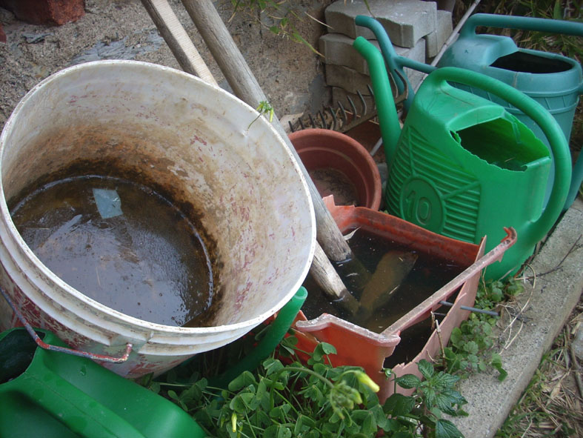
**Find the depth of the concrete block located at 354,59. Report lengths in m.**
~1.63 m

**How far is the plastic handle loop located at 538,118 to the green watering can located at 469,161, in m?**
~0.13 m

**The concrete block located at 354,59, length end to end, in m?**
~0.22 m

